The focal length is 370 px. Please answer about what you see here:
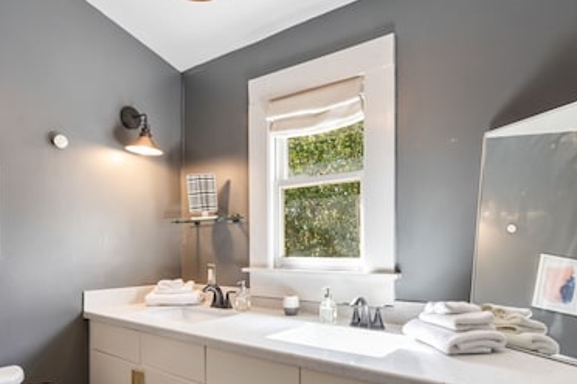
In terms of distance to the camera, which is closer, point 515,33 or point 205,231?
point 515,33

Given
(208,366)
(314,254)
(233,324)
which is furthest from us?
(314,254)

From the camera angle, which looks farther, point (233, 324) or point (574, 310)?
point (233, 324)

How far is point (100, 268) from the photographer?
83.6 inches

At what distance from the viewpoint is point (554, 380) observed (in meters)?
0.92

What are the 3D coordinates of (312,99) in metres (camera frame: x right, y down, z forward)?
(0.13, -0.47, 2.08)

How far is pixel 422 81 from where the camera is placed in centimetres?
177

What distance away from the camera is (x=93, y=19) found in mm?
2329

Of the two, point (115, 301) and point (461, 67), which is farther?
point (115, 301)

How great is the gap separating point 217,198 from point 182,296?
2.22ft

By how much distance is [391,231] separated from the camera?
5.67ft

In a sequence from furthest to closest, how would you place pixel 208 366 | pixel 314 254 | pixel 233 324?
pixel 314 254 > pixel 233 324 > pixel 208 366

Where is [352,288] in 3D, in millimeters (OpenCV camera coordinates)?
(324, 497, 1784)

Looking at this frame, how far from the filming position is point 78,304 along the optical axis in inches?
79.0

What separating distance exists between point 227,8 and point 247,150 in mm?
765

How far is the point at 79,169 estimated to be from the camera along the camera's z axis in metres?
2.12

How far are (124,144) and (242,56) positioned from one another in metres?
0.92

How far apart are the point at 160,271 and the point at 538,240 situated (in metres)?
2.13

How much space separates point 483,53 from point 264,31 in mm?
1237

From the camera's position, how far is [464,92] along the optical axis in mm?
1649

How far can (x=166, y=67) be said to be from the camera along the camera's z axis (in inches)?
106

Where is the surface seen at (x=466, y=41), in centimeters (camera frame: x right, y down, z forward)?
(76, -62, 168)

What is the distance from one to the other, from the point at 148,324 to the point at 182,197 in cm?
116
